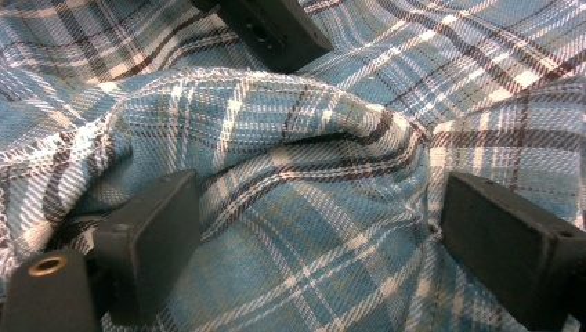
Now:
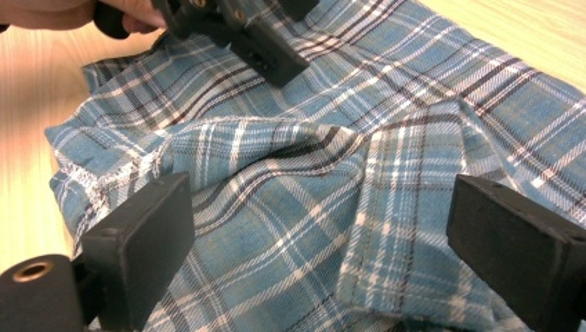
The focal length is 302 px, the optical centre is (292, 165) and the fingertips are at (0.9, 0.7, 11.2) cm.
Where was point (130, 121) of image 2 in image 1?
[65, 59]
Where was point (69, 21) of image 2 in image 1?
out of view
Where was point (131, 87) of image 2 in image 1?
[70, 8]
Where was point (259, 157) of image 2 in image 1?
[261, 151]
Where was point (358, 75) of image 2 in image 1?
[404, 29]
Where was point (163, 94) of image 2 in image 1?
[121, 25]
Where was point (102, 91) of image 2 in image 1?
[22, 8]
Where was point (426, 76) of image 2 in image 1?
[510, 33]
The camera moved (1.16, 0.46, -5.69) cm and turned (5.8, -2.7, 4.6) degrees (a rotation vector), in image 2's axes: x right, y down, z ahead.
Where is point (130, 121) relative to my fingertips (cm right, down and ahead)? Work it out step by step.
In image 1: (65, 59)
Lens distortion: small
Without the rotation = (65, 59) rotated by (-5.8, 2.7, -4.6) degrees = (86, 112)
Parallax in x = 86 − 130 = -44 px
Pixels from centre = 86 − 292 = -206 px
Depth = (focal length × move right − pixels from centre × move ahead) / parallax = (302 × 1.16 − (-206) × (-5.69)) / (-44) = (350.32 − 1172.14) / (-44) = -821.82 / (-44) = 18.7 cm
Right of the camera ≈ -10.2 cm
Down from the camera ≈ -2.8 cm
From the fingertips = (right, down, depth) − fingertips = (-10.2, -2.8, 18.7) − (0.9, 0.7, 11.2) = (-11.1, -3.5, 7.5) cm
Between the fingers? no
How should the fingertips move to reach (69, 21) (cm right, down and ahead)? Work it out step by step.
In image 1: out of view, so can't triangulate
Depth by eye ≈ 18.4 cm
Right of the camera ≈ -13.7 cm
Down from the camera ≈ -8.9 cm
From the fingertips = (right, down, depth) − fingertips = (-13.7, -8.9, 18.4) − (0.9, 0.7, 11.2) = (-14.6, -9.6, 7.2) cm
Between the fingers? no
